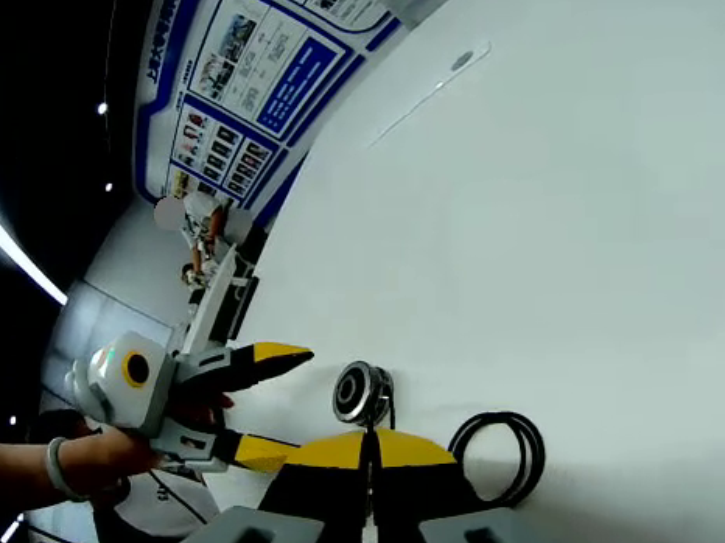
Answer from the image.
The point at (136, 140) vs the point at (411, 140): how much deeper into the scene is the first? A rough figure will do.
About 261 centimetres

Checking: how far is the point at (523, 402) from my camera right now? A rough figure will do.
About 12 centimetres

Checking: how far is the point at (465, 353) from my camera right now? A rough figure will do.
About 16 centimetres

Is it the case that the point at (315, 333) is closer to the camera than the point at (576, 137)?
No

